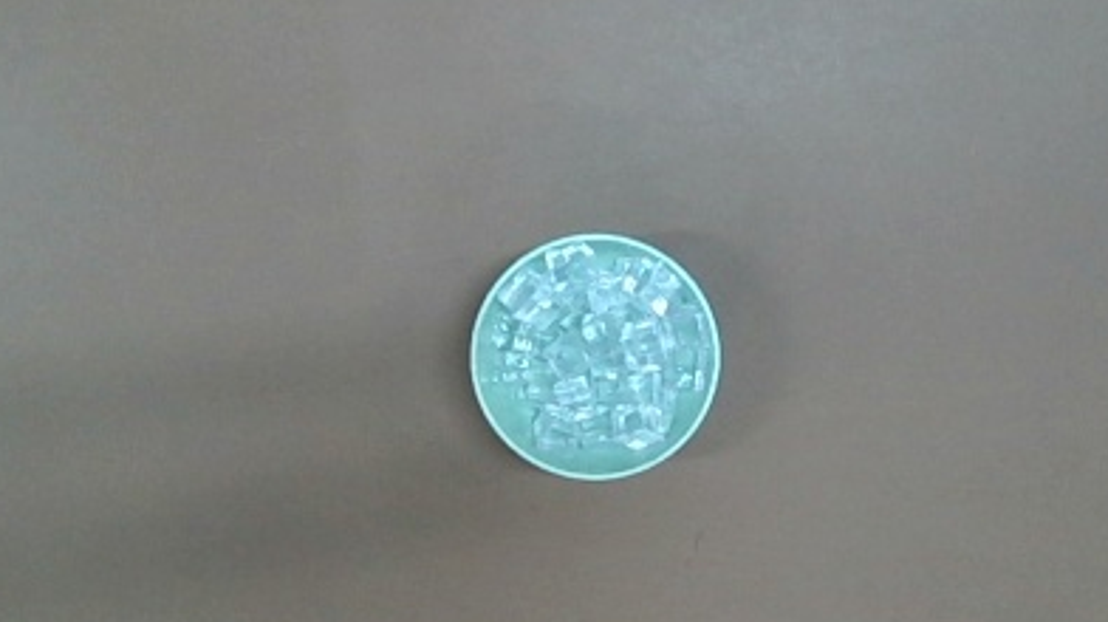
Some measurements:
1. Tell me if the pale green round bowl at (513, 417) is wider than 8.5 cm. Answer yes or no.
yes
